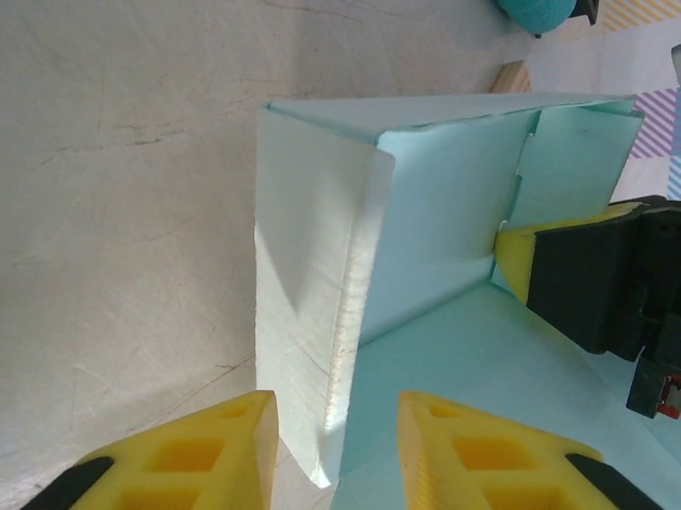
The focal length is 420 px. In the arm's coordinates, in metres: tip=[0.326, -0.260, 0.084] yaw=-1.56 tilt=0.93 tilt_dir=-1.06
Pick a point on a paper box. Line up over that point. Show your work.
Paper box: at (427, 183)
Going straight down, the gripper lands at: (186, 359)
Gap right in the image ≈ 0.076 m
Gap up in the image ≈ 0.058 m
Image right, in the arm's axes = (cos(yaw), sin(yaw)) = (cos(-1.56), sin(-1.56)) = (0.011, -1.000)
Image up, in the arm's axes = (-sin(yaw), cos(yaw)) = (1.000, 0.011)
Move = gap right × image right + gap up × image up = 0.076 × (0.011, -1.000) + 0.058 × (1.000, 0.011) = (0.059, -0.075) m
Goal = tip + move = (0.326, -0.260) + (0.059, -0.075) = (0.385, -0.335) m
Length of the move = √(0.059² + (-0.075)²) = 0.095 m
Lined up already (within 0.02 m)? 0.095 ≥ 0.02, so no
